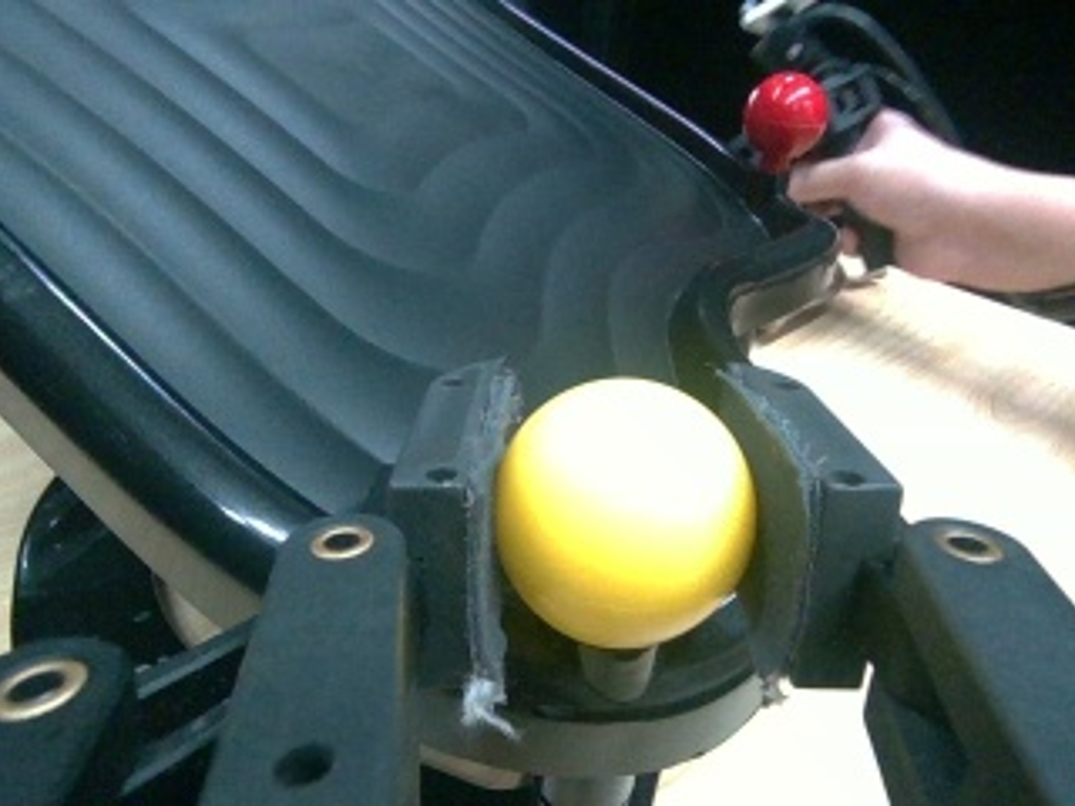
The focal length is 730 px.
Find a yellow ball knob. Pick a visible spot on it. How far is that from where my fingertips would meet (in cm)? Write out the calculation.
Where the fingertips would meet: at (607, 452), depth ~ 11.4 cm
Yellow ball knob: at (626, 502), depth ~ 8.2 cm
Forward = object depth - fingertip depth = 8.2 - 11.4 = -3.2 cm
Right of the fingertips ~ 0.0 cm
Down from the fingertips ~ 0.4 cm
Distance = sqrt(forward**2 + right**2 + down**2) = sqrt((-3.2)**2 + 0.0**2 + 0.4**2) = 3.2 cm
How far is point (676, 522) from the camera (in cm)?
8.2
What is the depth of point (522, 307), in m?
0.20
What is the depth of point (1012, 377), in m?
0.41
